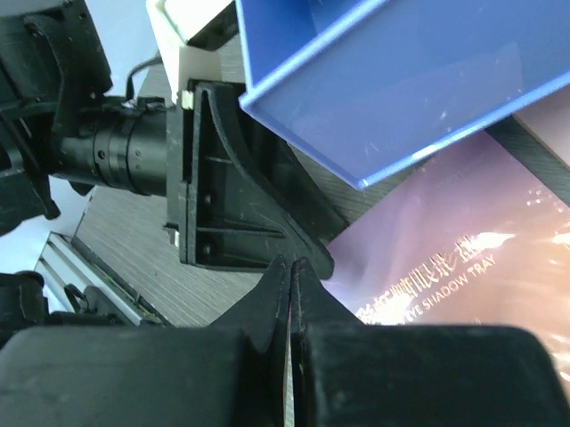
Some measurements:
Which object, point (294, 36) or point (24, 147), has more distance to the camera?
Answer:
point (24, 147)
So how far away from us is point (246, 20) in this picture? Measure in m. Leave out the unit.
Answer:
0.146
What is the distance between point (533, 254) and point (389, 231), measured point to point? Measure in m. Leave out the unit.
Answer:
0.081
